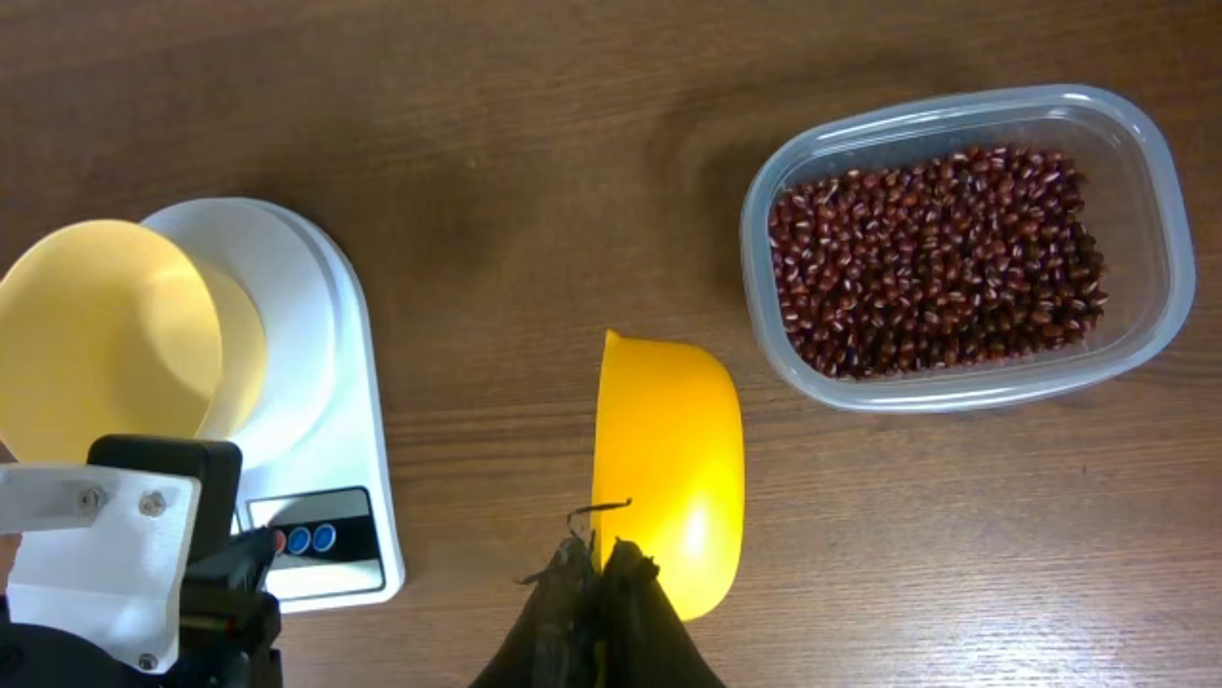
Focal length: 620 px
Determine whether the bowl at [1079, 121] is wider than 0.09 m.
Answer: yes
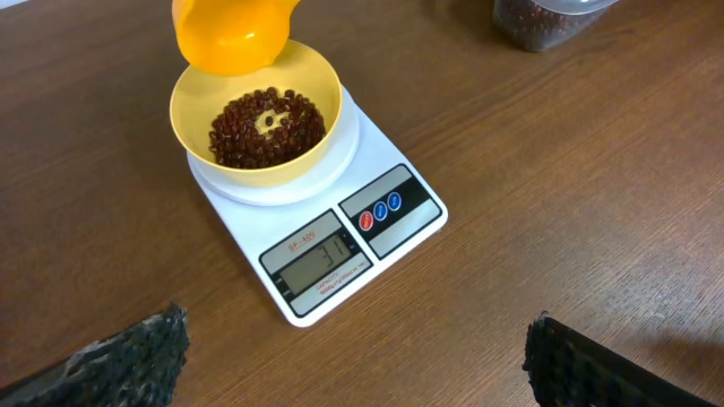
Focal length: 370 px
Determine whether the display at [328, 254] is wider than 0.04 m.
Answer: no
